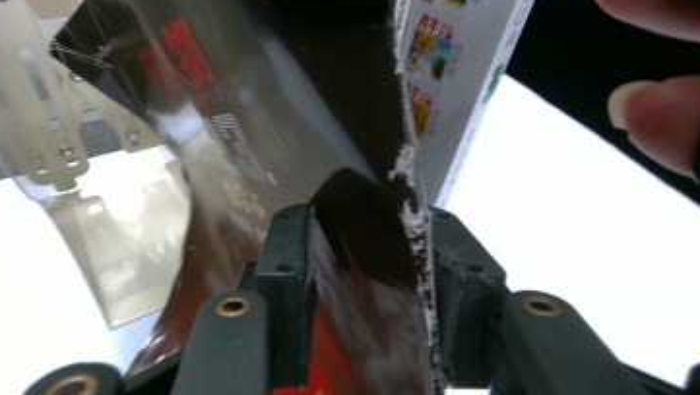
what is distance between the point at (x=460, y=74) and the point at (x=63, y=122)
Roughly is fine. 27 centimetres.
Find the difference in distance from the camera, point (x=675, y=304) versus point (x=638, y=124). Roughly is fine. 25 centimetres.
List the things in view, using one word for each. gripper, book, fingers, metal, table
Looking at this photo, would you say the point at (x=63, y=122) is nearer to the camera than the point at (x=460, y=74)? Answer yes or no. No.
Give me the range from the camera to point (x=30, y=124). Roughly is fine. 27 centimetres.
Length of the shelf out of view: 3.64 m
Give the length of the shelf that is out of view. 3.64 m
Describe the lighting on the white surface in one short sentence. The white surface is very bright and looks overexposed.
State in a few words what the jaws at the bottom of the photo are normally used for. gripping and holding objects
